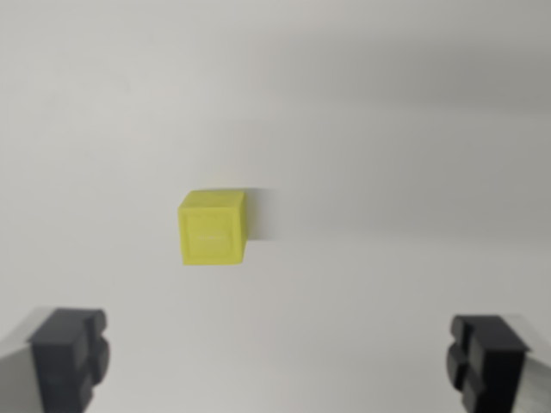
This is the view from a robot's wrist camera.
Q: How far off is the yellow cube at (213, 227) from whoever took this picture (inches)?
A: 15.0
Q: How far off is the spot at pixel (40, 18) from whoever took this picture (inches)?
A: 15.2
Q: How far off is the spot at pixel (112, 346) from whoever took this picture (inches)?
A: 18.6
